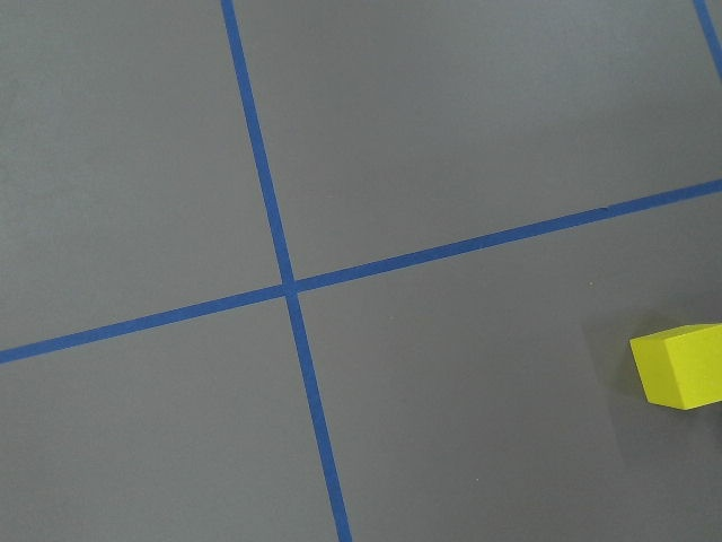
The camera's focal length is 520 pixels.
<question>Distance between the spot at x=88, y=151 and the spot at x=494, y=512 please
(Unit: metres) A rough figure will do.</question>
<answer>Approximately 0.44 m.</answer>
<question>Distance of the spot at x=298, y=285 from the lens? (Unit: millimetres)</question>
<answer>425 mm or so.</answer>
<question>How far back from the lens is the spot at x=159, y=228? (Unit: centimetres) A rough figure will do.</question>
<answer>The depth is 43 cm.</answer>
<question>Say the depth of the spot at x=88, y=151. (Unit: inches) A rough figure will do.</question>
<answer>It's about 17 in away.</answer>
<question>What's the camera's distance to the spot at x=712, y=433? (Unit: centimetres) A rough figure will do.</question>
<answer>Approximately 41 cm.</answer>
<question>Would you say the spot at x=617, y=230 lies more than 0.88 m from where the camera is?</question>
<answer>no</answer>
